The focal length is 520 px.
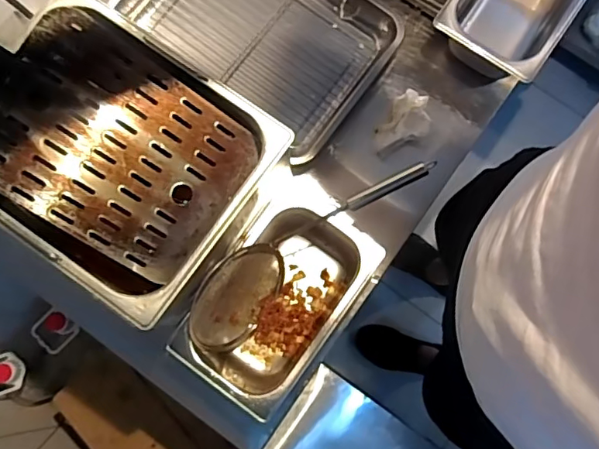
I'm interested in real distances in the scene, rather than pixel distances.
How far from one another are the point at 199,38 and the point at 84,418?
83.6cm

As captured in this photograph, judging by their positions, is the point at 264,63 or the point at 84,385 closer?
the point at 264,63

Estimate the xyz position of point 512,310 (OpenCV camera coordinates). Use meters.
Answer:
(0.157, 0.064, 0.380)

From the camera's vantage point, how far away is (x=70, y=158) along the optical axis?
0.569 metres

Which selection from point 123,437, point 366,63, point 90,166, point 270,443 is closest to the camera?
point 90,166

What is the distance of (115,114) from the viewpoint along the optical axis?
22.50 inches

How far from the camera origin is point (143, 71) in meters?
0.573

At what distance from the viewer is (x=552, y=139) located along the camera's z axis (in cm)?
157.6

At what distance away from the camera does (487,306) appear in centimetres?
41.5

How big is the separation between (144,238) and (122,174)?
0.075m

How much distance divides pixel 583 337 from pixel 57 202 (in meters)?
0.512

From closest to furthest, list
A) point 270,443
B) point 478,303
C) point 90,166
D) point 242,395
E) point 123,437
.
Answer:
1. point 478,303
2. point 90,166
3. point 242,395
4. point 270,443
5. point 123,437

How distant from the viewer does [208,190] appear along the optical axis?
605 mm

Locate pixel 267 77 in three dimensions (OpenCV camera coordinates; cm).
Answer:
(-5.0, -23.4, 82.9)

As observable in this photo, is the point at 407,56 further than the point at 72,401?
No

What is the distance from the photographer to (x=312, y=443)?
73.5 cm

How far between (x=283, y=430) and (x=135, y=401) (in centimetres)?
53.5

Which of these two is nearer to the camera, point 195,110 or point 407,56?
point 195,110

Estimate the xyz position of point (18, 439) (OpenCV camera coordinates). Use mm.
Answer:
(-631, 483, 1199)

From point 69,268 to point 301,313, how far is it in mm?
321

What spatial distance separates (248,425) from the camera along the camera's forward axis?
0.742m

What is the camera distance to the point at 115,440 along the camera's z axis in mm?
1130

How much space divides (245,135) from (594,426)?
45.0 centimetres
